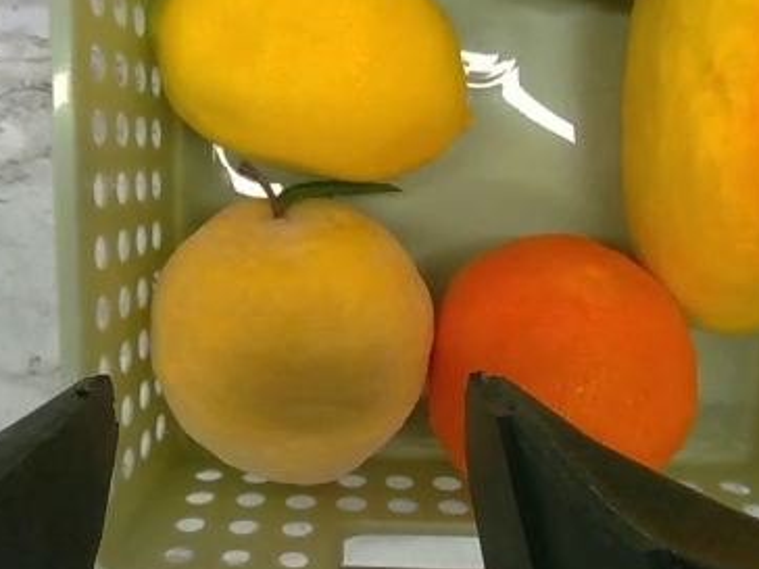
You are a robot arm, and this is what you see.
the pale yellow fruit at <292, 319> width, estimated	7.1 centimeters
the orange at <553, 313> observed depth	20.1 centimeters
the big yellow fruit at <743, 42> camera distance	19.7 centimeters
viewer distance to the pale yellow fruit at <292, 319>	19.2 centimeters
